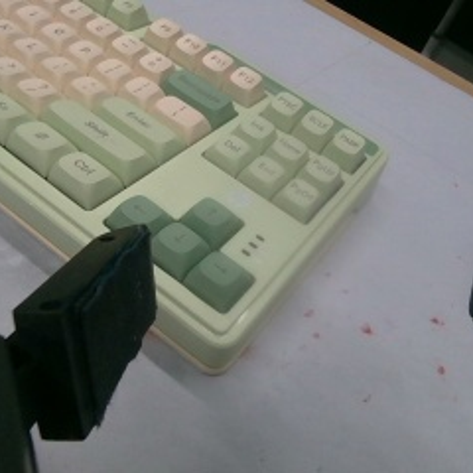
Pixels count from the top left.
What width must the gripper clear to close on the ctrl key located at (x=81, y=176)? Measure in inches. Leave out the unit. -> 0.9
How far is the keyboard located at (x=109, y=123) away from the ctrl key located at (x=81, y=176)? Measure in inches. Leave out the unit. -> 1.5
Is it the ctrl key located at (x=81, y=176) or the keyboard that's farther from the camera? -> keyboard
